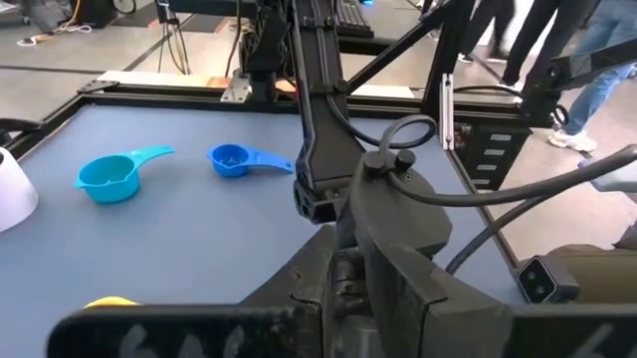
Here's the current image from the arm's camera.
**What depth does the camera see pixel x=74, y=59 at?
A. 300.5 centimeters
B. 212.4 centimeters
C. 425.0 centimeters**
A

**I want to know how far pixel x=398, y=199 is from the camera.
A. 30.2 centimeters
B. 19.3 centimeters**
B

**Quick check: how far is pixel x=398, y=199 from pixel x=118, y=42?
A. 255.4 centimeters
B. 420.6 centimeters**
B

**From the camera's point of view, is pixel x=244, y=197 or pixel x=125, y=63 farther away?
A. pixel x=244, y=197
B. pixel x=125, y=63**
B

**Measure the straight-line distance from pixel x=33, y=230 to pixel x=74, y=59.
A. 347.9 centimeters
B. 161.2 centimeters
C. 74.7 centimeters
D. 34.6 centimeters**
A

**Is pixel x=118, y=42 set back farther from the camera than pixel x=263, y=145?
A. Yes
B. No**
A

**Distance between pixel x=125, y=63 and pixel x=263, y=145 please
A. 1976.6 centimeters
B. 584.8 centimeters
C. 1075.2 centimeters
D. 318.1 centimeters**
D

**what is distance of pixel x=33, y=230 to the camera
A. 28.3 centimeters
B. 58.3 centimeters
C. 40.6 centimeters**
C

